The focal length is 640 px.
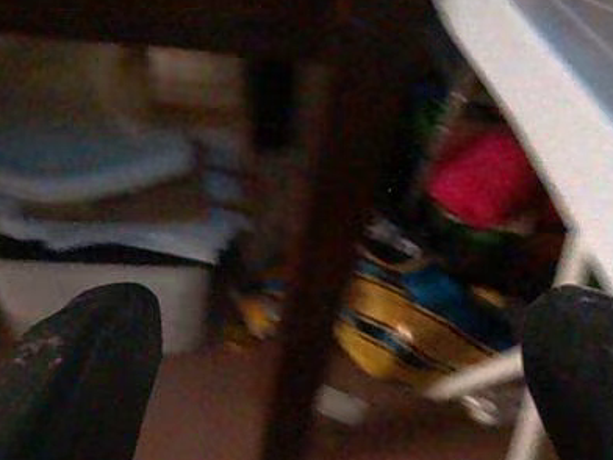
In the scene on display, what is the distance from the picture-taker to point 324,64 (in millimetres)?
477

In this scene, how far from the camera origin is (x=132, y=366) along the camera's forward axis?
8.5 centimetres

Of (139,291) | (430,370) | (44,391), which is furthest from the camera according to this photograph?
(430,370)

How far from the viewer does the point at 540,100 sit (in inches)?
12.10

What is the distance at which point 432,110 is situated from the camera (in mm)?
1064

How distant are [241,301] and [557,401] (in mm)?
1006

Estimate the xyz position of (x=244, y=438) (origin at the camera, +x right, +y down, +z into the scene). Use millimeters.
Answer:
(-92, 312, 929)

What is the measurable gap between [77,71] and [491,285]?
2.569 ft

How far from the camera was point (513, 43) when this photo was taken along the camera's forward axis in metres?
0.340

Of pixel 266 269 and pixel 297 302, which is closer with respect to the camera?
pixel 297 302

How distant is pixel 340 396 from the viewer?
96.4cm

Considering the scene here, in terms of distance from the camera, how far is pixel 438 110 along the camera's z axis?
3.456 feet

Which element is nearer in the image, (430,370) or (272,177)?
(430,370)

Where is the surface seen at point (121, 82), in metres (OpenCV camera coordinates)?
(-0.307, -0.243, 1.077)

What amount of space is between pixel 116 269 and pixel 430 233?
19.37 inches

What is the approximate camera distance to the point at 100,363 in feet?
0.245

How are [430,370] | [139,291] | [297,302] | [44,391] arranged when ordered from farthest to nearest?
[430,370] > [297,302] > [139,291] > [44,391]

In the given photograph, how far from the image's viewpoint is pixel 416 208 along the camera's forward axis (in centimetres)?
104.7

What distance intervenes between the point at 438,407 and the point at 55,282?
2.018 feet

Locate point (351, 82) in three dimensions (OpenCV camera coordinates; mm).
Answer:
(33, -109, 484)

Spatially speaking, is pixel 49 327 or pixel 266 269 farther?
pixel 266 269

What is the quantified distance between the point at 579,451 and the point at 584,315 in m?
0.018

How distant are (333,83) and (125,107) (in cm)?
62.9
